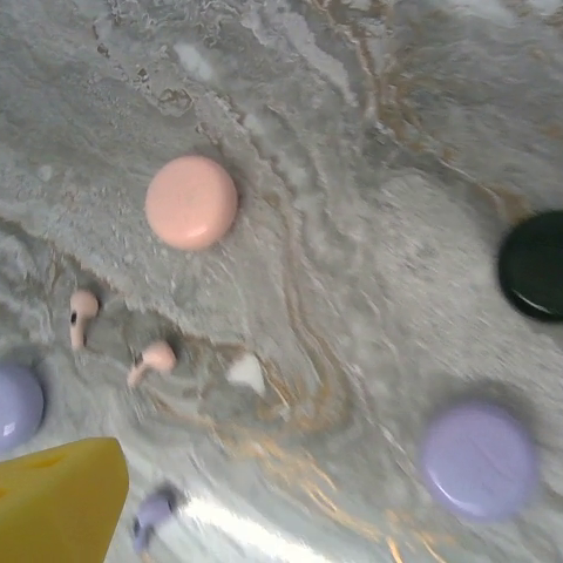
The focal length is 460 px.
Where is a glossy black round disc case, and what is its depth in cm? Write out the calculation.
Pixel: (556, 265)
Endpoints: (557, 210), (557, 321)
Span in pixels = 321 - 210 = 111 px
Physical span ≈ 4.7 cm
Distance from the camera = focal length · physical span / span in pixels = 460 · 4.7 / 111 = 19.5 cm
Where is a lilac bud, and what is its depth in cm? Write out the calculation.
Pixel: (155, 510)
Endpoints: (134, 539), (171, 490)
Span in pixels = √((171 - 134)² + (539 - 490)²) = 61 px
Physical span ≈ 3.0 cm
Distance from the camera = focal length · physical span / span in pixels = 460 · 3.0 / 61 = 22.6 cm
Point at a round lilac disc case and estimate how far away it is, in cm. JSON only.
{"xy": [477, 459], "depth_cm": 18.9}
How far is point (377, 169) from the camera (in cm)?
23.1
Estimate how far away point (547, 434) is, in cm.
20.1
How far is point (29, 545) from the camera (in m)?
0.067
